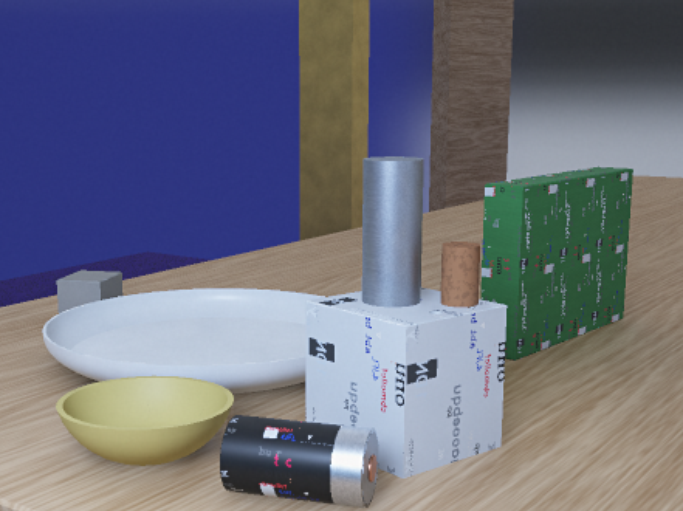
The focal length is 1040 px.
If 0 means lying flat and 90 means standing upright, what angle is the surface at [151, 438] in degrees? 66 degrees.
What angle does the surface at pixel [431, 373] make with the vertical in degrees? 0 degrees.
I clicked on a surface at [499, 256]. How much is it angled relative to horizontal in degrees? 90 degrees.
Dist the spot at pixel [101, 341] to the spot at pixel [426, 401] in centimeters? 28.6 cm.
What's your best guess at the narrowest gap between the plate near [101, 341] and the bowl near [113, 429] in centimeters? 2.3 cm.
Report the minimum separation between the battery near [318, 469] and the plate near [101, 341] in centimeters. 9.7 cm.
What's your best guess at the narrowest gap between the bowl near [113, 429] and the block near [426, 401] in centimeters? 3.7 cm.
